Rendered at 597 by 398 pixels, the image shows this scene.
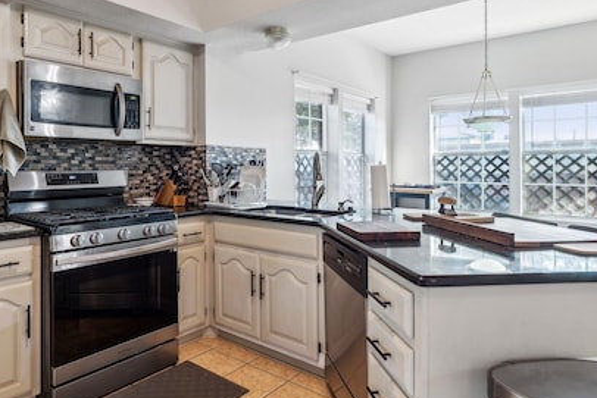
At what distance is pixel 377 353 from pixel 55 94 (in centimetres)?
209

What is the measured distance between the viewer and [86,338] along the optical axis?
203cm

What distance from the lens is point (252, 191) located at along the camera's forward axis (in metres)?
3.37

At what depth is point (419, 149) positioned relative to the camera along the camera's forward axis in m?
5.88

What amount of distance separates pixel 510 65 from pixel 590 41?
71 cm

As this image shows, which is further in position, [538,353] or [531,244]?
[531,244]

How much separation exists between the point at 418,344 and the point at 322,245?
1044 mm

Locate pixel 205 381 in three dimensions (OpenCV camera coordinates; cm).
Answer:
(-54, 101, 236)

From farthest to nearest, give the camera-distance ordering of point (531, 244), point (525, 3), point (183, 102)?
point (525, 3) → point (183, 102) → point (531, 244)

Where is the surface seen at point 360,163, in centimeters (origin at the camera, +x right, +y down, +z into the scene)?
(74, -46, 540)

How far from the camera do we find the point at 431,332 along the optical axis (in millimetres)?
1322

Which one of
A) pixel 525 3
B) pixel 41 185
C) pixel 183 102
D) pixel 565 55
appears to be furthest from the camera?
pixel 565 55

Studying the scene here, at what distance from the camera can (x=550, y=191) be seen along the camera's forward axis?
520cm

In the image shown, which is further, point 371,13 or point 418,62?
point 418,62

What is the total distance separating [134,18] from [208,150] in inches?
43.9

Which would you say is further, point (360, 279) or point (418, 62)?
point (418, 62)

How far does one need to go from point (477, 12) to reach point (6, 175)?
435cm

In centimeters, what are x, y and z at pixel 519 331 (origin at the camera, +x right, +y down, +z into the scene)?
(63, 38, 137)

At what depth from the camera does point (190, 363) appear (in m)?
2.54

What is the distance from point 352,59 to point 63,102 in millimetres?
3580

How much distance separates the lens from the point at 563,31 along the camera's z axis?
4858mm

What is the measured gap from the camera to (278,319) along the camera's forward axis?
8.45 ft

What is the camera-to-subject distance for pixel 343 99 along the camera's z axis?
4.87 metres
